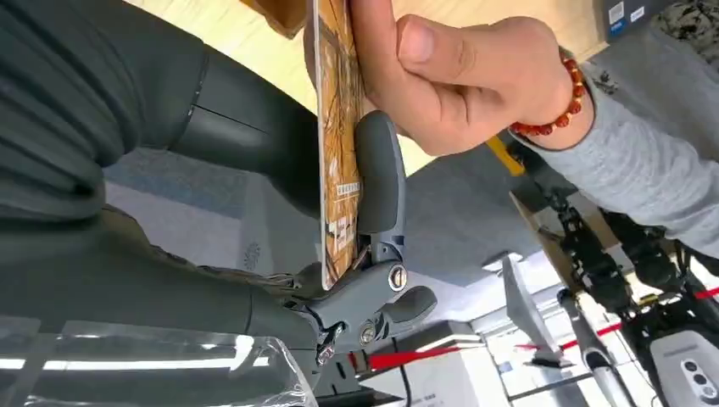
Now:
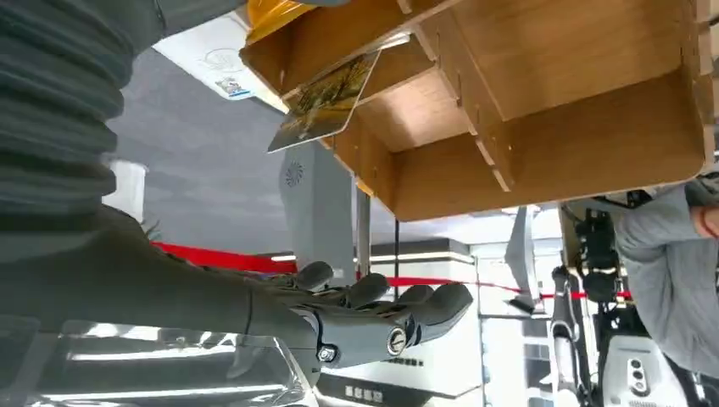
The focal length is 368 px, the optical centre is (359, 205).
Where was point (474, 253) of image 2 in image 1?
[477, 329]
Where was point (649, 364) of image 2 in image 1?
[704, 360]
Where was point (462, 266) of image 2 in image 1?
[473, 352]
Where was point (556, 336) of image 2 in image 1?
[593, 367]
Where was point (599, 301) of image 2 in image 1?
[617, 311]
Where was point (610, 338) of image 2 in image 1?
[650, 347]
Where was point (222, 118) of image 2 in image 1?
[176, 238]
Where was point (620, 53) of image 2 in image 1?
out of view
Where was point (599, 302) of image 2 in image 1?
[618, 312]
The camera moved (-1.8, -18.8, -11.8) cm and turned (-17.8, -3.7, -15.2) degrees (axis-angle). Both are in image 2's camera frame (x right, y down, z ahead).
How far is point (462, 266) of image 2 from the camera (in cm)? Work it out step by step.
In image 1: (473, 352)
Lens distortion: small
Corrected for the turn = (473, 352) rotated by (17.8, 3.7, 15.2) degrees = (463, 259)
Disparity in y = 259 - 266 = -7 px, too small to triangulate
Depth ≈ 566.0 cm
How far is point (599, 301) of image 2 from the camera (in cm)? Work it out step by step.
In image 1: (617, 311)
Lens distortion: small
Corrected for the turn = (617, 311) rotated by (17.8, 3.7, 15.2) degrees = (613, 262)
Disparity in y = 262 - 301 = -39 px
Pixels from centre = 262 - 205 = 57 px
Depth = (focal length × move down - pixels from centre × move ahead) / disparity = (368 × (-18.8) - 57 × (-11.8)) / (-39) = (-6918.4 - (-672.6)) / (-39) = -6245.8 / (-39) = 160.1 cm
